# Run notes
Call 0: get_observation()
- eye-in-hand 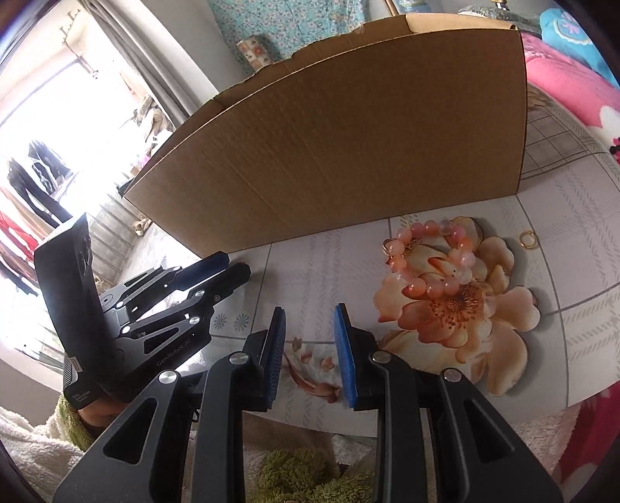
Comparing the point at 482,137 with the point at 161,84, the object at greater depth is the point at 161,84.
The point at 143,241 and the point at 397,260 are 2.37 m apart.
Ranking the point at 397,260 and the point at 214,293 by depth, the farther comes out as the point at 214,293.
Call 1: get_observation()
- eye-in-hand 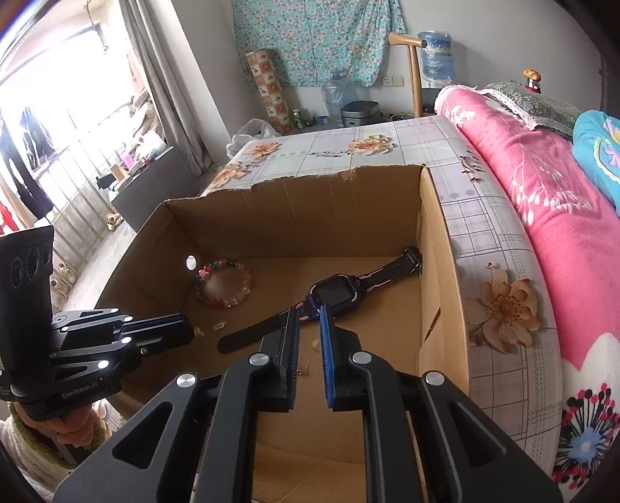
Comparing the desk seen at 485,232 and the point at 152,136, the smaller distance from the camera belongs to the desk seen at 485,232.
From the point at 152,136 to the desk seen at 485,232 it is 1.95 m.
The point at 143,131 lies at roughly 1.37 m from the camera.
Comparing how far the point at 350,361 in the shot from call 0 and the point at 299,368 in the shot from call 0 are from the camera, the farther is the point at 299,368 in the shot from call 0.
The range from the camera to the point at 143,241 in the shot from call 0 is 1.87 m.
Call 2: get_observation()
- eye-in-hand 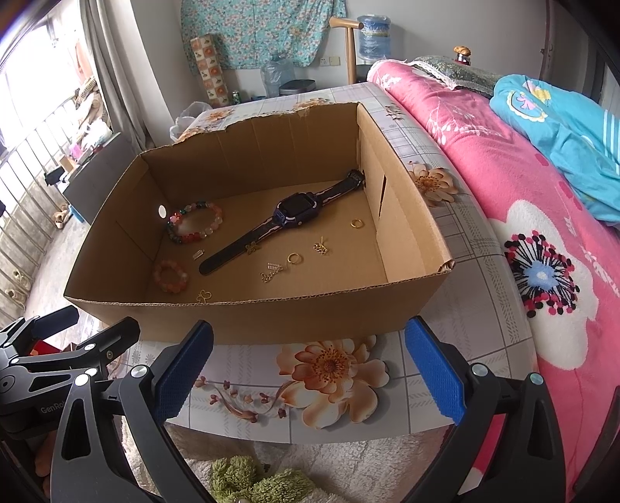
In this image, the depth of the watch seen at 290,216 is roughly 0.27 m.
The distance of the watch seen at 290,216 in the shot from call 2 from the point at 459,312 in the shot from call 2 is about 0.21 m.
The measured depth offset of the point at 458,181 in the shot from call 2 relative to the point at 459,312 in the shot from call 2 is 0.09 m.
